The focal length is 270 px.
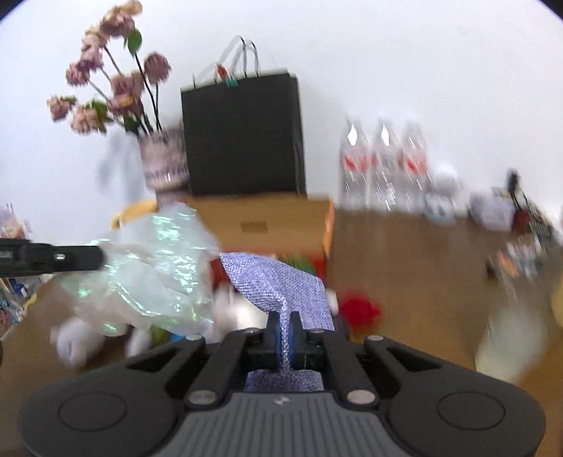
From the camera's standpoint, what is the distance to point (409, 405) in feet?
0.149

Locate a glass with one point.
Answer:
[508,337]

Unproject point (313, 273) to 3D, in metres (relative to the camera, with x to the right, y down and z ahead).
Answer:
(0.040, 0.055, 0.328)

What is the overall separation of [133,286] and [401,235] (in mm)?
472

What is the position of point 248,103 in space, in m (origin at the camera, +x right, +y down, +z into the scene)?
(-0.065, -0.251, 0.496)

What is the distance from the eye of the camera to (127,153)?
28.98 inches

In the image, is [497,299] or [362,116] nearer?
[497,299]

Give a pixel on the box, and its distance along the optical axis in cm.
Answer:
(268, 221), 55.1 cm

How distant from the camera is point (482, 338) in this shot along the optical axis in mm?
239

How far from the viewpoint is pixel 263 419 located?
0.147ft

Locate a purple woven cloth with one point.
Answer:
(279, 283)

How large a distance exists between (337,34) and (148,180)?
568 millimetres

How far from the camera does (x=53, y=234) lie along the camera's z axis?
1.020 m

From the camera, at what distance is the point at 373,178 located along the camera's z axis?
0.584 m

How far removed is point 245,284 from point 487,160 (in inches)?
26.72

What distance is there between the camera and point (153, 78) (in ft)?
1.502

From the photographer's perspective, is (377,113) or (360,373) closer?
(360,373)

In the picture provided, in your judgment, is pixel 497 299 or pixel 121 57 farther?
pixel 121 57

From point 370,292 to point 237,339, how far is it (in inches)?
11.85

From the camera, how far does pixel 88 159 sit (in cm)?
77.8
